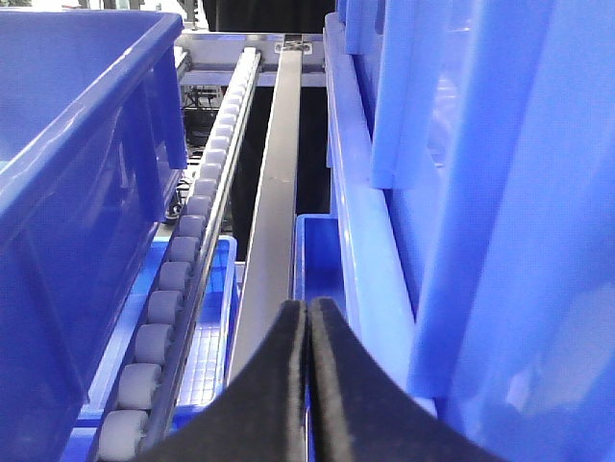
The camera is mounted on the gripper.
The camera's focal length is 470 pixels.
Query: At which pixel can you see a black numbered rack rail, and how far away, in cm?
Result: not in frame
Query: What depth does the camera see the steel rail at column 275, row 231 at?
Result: 43.7 centimeters
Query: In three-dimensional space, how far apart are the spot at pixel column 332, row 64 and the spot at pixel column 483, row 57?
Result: 31.5 centimeters
